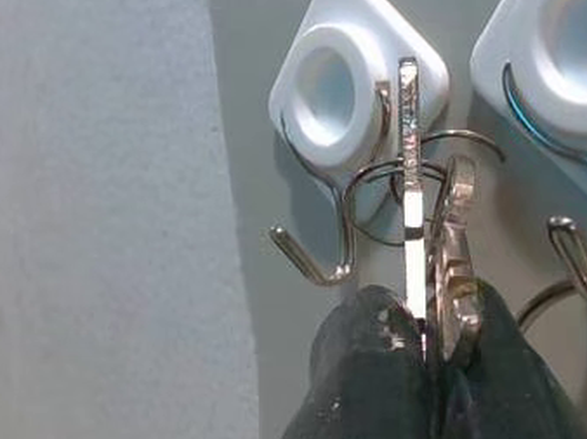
**Relative to the camera, is the spot at (171, 412) farther off than the keys at (415, 257)? (yes/no)**
Yes.

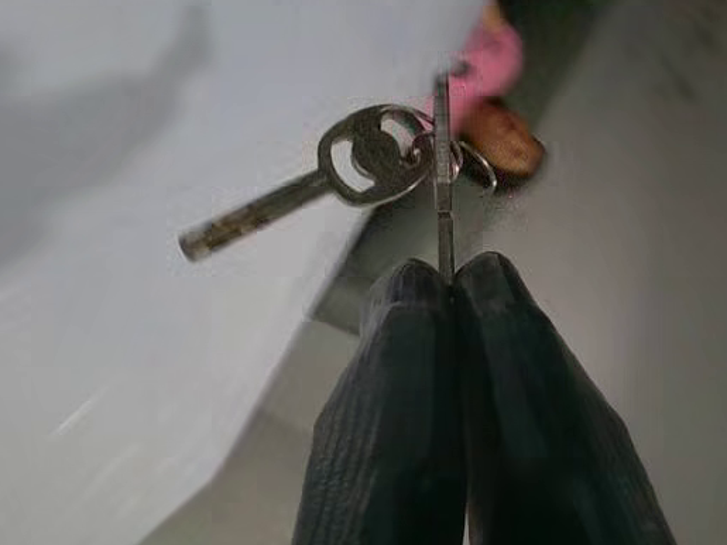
**Relative to the camera, is the spot at (445, 267) farther off than the spot at (559, 353)? (yes/no)**
Yes.

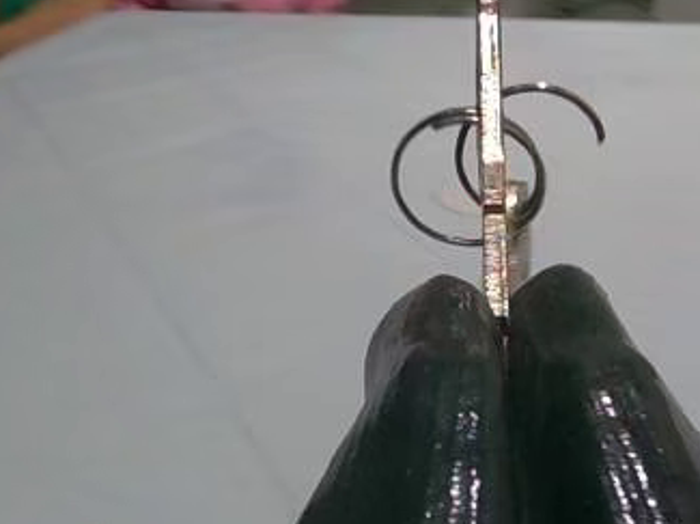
**Relative to the camera, is the spot at (33, 518) farther off than the spot at (65, 221)? (yes/no)**
No.

